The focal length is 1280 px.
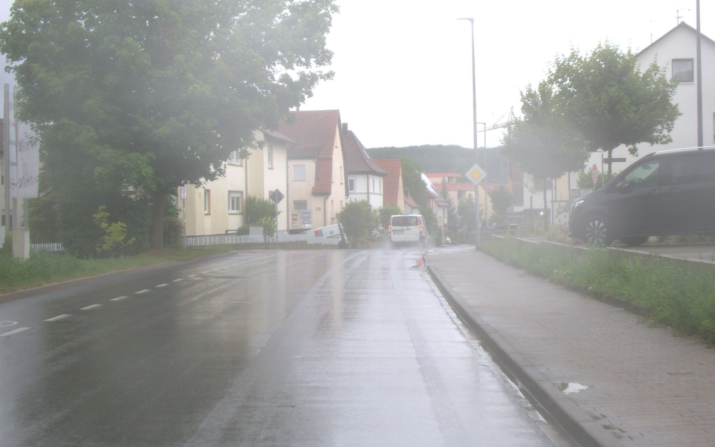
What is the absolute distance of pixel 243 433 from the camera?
28.2 feet

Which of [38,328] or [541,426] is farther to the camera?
[38,328]

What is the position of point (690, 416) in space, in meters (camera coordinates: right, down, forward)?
(2.25, 1.30, 8.67)

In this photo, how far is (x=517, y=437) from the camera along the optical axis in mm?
8586

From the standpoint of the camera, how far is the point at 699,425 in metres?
8.34

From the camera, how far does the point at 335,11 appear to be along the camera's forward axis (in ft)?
143

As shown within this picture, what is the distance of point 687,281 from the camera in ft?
44.2

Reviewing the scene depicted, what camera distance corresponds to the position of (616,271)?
64.8 ft

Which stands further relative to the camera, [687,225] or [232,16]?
[232,16]

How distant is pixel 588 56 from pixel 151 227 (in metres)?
16.0

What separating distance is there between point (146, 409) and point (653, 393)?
384 cm

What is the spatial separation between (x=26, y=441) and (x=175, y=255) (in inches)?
1087

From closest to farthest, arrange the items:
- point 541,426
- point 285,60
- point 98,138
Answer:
point 541,426 < point 98,138 < point 285,60

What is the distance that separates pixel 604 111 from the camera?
2961cm

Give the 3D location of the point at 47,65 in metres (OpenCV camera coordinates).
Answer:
(-9.20, -4.66, 38.08)

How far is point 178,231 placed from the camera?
145 ft

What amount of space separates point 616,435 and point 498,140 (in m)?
37.3

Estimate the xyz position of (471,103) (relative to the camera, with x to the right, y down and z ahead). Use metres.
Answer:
(4.01, -4.18, 45.06)

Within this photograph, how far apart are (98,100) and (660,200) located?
18671 mm

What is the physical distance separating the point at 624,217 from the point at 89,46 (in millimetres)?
22288

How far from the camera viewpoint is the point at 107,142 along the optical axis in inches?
1476

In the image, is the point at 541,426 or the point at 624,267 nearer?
the point at 541,426

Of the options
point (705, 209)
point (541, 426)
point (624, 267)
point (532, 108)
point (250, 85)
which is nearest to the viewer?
point (541, 426)
